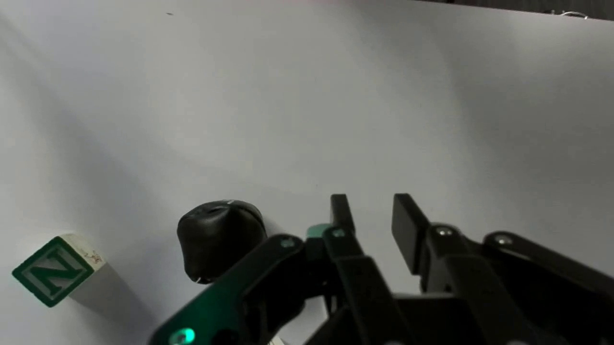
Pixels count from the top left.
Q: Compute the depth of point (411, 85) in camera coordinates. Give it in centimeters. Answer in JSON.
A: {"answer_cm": 32.5}
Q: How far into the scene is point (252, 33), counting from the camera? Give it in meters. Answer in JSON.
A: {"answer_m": 0.279}
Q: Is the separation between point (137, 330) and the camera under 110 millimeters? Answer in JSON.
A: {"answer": false}
